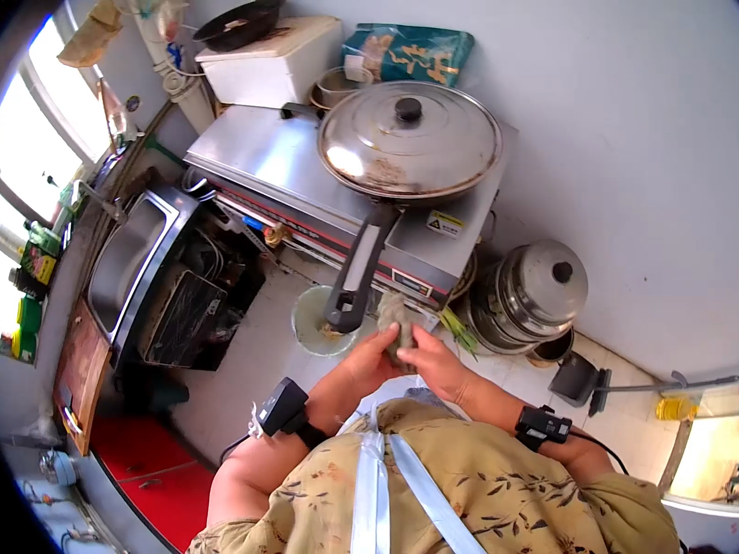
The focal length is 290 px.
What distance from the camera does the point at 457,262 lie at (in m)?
0.431

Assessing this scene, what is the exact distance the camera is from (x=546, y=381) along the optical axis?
1.192 metres

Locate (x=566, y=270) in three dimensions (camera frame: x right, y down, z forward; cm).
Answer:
(50.7, -1.7, 60.9)

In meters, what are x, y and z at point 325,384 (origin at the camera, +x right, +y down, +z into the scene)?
(-0.056, 0.130, 0.328)

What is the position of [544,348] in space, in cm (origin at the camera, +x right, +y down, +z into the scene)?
(83.6, 35.1, 115.6)

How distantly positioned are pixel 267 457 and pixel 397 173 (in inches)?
15.55

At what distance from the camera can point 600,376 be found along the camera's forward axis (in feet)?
3.500

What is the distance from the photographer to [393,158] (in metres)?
0.376

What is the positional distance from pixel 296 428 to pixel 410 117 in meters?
0.452

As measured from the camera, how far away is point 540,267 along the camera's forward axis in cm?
64.7

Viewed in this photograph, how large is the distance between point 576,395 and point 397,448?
4.692ft

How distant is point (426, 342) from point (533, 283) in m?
0.430

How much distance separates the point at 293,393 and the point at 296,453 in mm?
73

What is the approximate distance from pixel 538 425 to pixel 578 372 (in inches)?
52.39

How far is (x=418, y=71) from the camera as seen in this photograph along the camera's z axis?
474 millimetres

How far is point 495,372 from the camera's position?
3.906 ft

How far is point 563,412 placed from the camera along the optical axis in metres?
1.095

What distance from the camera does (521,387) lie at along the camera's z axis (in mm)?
1201
